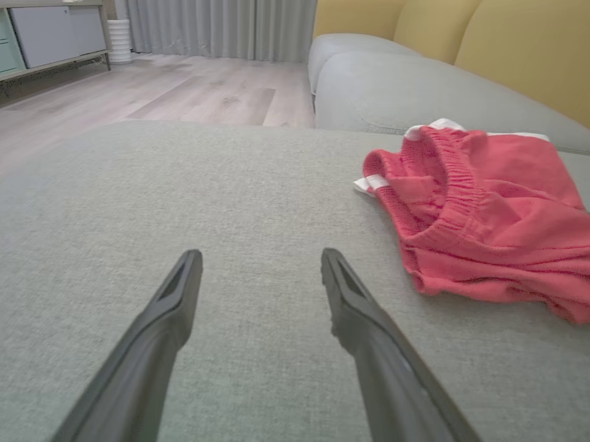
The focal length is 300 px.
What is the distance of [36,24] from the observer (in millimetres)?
1624

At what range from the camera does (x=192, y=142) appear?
1.158ft

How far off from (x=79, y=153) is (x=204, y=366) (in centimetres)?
31.2

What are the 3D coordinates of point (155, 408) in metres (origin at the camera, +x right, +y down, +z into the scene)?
(-0.031, 0.042, 0.062)

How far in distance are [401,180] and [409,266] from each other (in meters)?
0.056

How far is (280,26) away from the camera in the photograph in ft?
10.613

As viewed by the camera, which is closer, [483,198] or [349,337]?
[349,337]

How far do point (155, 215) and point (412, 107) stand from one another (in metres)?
0.609

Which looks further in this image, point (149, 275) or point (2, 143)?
point (2, 143)

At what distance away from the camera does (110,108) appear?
1619 millimetres

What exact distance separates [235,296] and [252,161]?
0.575ft

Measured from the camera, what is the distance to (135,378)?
5.6 cm

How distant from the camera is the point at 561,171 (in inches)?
9.79

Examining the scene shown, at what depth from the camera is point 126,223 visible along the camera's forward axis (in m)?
0.214

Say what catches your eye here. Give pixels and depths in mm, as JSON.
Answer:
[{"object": "yellow backrest", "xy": [543, 62], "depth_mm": 946}]

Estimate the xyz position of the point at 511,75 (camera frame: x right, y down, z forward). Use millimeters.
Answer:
(724, -488, 1082)

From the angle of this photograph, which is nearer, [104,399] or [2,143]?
[104,399]

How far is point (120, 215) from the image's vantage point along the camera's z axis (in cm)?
22.0
